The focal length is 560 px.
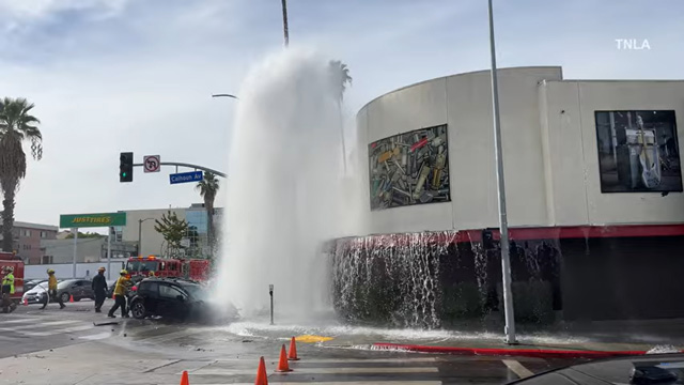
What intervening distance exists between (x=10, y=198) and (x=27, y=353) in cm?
2846

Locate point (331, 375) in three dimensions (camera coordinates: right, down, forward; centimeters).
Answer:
(-18, 323, 995)

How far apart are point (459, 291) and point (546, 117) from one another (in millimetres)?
6085

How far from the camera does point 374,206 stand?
21.2 metres

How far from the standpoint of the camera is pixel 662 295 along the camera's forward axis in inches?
691

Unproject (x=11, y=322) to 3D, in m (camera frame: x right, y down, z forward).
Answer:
(-11.38, 4.47, 19.44)

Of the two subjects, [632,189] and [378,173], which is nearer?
[632,189]

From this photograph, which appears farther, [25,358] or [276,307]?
[276,307]

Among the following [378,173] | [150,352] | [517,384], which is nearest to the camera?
[517,384]

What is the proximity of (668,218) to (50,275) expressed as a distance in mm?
25302

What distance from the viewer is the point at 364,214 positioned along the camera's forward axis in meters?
22.0

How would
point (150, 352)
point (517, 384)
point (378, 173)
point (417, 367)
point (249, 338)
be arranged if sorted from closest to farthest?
point (517, 384) → point (417, 367) → point (150, 352) → point (249, 338) → point (378, 173)

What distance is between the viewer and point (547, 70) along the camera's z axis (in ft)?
60.1

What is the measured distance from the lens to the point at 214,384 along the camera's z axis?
9.23m

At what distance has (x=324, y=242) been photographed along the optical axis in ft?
71.4

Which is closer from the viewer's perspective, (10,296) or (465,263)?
(465,263)

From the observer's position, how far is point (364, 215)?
2197cm

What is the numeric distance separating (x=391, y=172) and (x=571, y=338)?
819 centimetres

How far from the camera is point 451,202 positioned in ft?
60.8

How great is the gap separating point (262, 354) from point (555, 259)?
9761 mm

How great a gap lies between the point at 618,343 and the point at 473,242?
4.57 meters

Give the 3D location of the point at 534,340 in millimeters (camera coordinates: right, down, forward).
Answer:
(4956, 3803, 14508)

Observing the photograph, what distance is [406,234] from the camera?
17.8 meters
